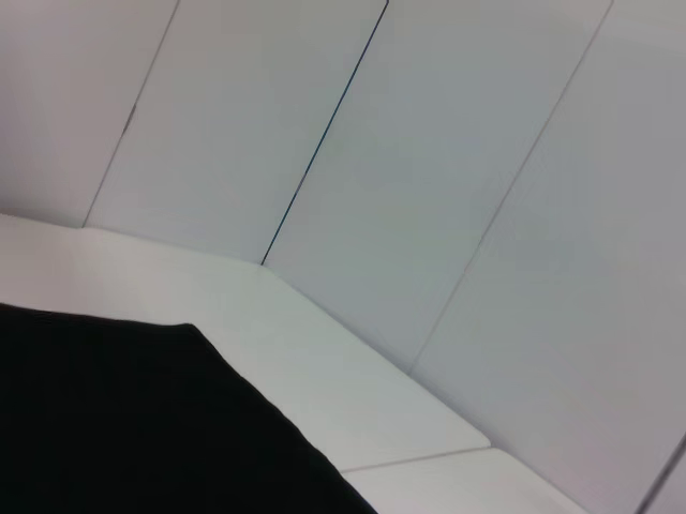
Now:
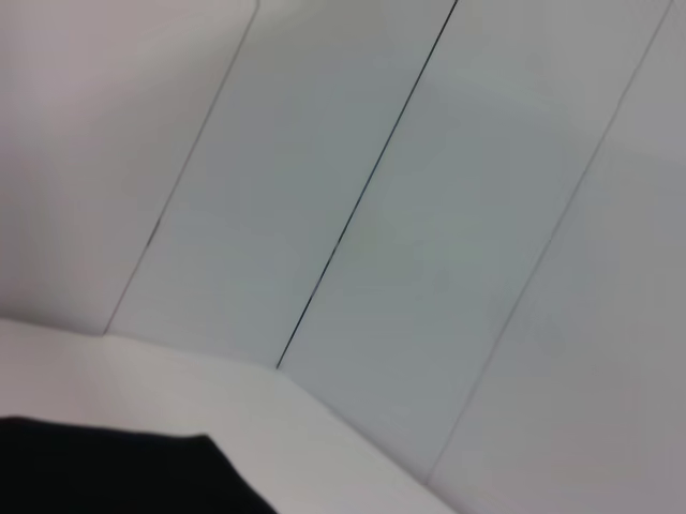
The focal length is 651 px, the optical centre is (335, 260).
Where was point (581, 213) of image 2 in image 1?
[574, 103]
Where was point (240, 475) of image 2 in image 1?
[225, 363]
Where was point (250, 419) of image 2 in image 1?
[235, 311]
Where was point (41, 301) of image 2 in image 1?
[15, 191]
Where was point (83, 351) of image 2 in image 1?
[61, 243]
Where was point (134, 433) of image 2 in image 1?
[117, 321]
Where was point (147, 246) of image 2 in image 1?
[123, 135]
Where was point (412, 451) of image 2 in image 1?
[395, 343]
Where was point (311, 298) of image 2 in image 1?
[295, 194]
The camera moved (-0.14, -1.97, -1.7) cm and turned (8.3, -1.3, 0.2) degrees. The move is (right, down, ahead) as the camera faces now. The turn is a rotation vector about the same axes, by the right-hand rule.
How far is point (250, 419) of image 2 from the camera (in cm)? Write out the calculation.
Match in image 1: (235, 311)
Lens distortion: small
With the camera's turn undone = (235, 311) rotated by (-8.3, 1.3, -0.2) degrees = (248, 408)
Shift in y = 408 − 419 = -11 px
Pixels from centre = 408 − 260 = 148 px
Depth = (focal length × move down − pixels from centre × move ahead) ÷ shift = (651 × (-1.97) − 148 × (-1.7)) ÷ (-11) = (-1282.47 − (-251.6)) ÷ (-11) = -1030.87 ÷ (-11) = 93.7 cm
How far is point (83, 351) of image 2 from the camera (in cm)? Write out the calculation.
Match in image 1: (61, 243)
Lens distortion: small
With the camera's turn undone = (61, 243) rotated by (-8.3, 1.3, -0.2) degrees = (77, 338)
Shift in y = 338 − 351 = -13 px
Pixels from centre = 338 − 260 = 78 px
Depth = (focal length × move down − pixels from centre × move ahead) ÷ shift = (651 × (-1.97) − 78 × (-1.7)) ÷ (-13) = (-1282.47 − (-132.6)) ÷ (-13) = -1149.87 ÷ (-13) = 88.5 cm
